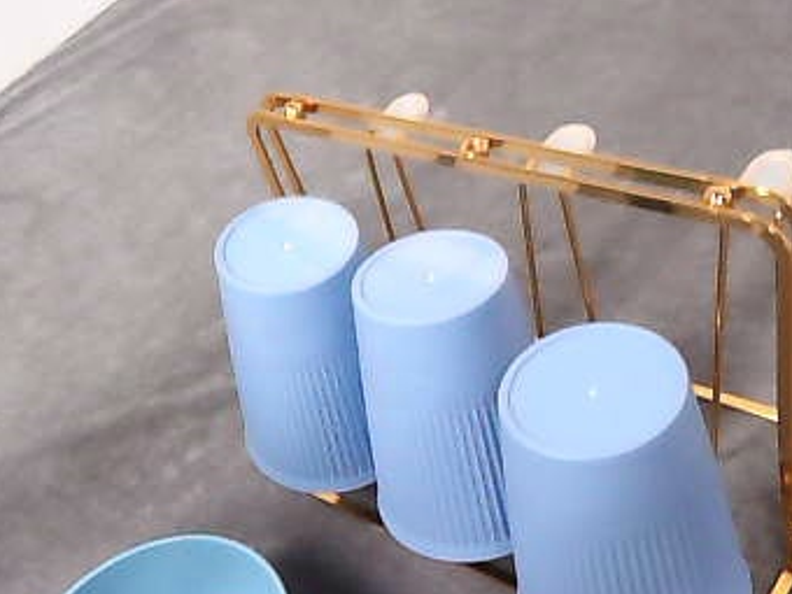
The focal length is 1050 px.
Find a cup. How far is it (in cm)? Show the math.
Pixel: (632, 569)
Edge pixels: (511, 519), (724, 495)
Span in the image = sqrt((724 - 511)**2 + (519 - 495)**2) = 214 px
True span ~ 6.5 cm
Distance from the camera = focal length * true span / span in the image = 1050 * 6.5 / 214 = 31.9 cm
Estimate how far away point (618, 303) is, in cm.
53.3
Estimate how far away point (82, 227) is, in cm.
73.2
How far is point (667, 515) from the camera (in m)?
0.305
